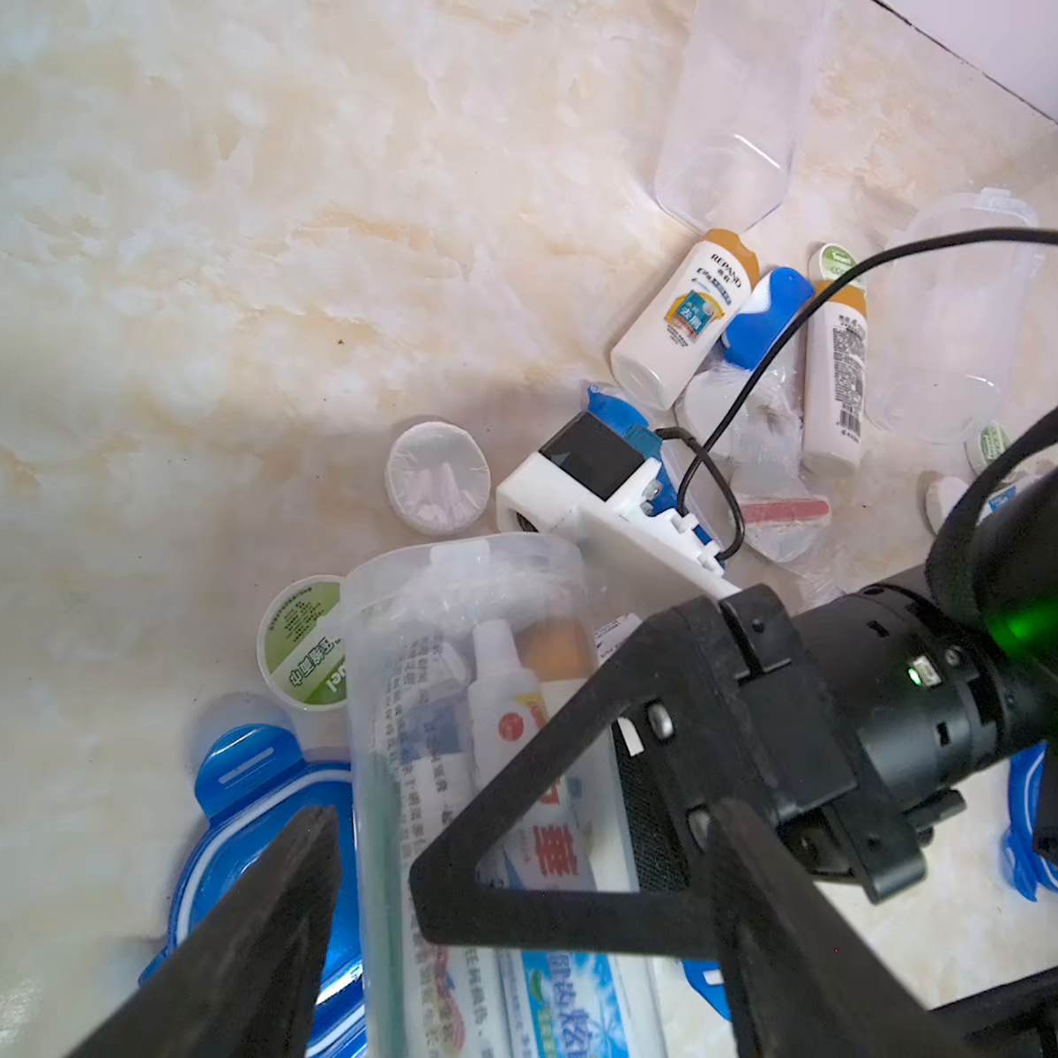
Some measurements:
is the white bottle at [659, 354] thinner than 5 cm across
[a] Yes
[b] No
a
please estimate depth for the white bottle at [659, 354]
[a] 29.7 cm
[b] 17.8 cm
a
